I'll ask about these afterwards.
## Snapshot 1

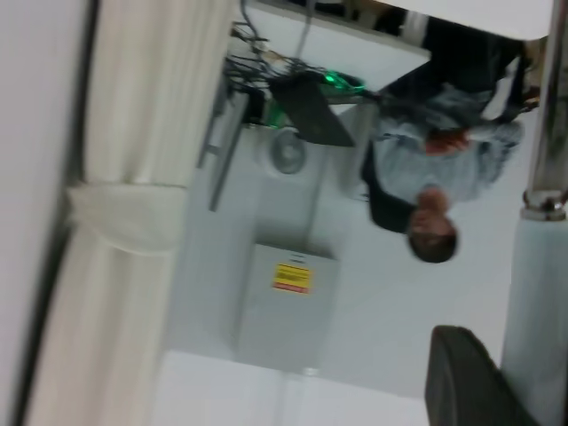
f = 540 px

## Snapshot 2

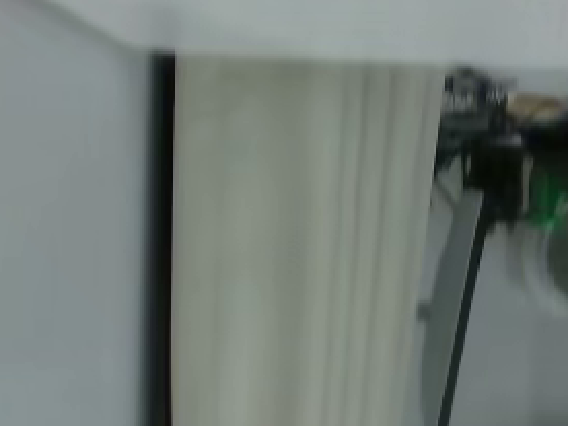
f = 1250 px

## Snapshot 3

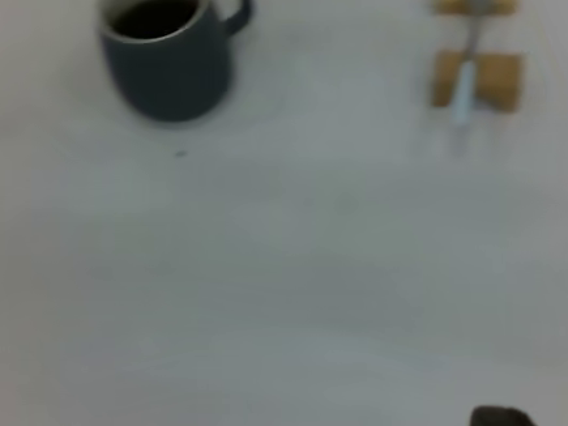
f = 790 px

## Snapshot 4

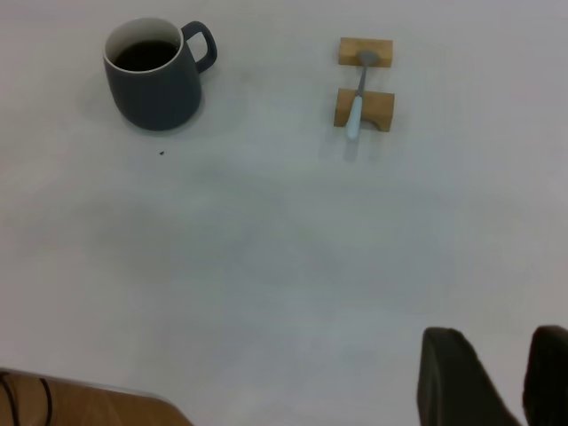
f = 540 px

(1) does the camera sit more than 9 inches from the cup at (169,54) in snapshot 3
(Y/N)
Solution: Y
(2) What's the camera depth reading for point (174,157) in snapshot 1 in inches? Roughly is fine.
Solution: Roughly 31 inches from the viewpoint.
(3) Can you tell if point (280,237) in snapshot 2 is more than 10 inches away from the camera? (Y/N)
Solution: Y
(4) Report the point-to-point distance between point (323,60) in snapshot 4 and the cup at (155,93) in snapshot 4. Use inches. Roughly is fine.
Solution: They're about 8 inches apart.
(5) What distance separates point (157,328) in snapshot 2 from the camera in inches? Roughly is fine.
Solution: About 32 inches from the camera.
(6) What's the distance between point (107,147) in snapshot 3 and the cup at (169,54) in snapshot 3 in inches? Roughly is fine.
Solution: ~4 inches
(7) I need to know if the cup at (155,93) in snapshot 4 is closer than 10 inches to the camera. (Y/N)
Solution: N
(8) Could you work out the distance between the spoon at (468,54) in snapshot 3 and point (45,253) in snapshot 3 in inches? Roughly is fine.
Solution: Looks like 13 inches.
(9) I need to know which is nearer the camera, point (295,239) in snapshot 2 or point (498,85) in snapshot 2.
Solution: Point (295,239) in snapshot 2 is closer.
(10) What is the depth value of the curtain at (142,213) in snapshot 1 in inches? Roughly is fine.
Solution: I'd estimate 31 inches.
